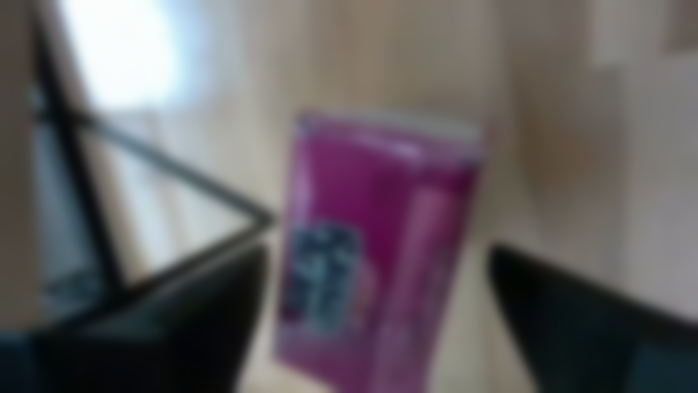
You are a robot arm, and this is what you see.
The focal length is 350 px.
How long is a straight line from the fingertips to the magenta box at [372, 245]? 1.4 in
